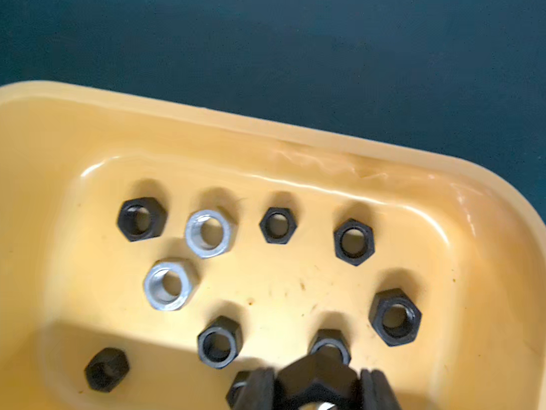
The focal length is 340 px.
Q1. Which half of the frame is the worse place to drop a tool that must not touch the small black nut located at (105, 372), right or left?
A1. Left.

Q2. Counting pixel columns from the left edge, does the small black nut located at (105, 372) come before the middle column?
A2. Yes.

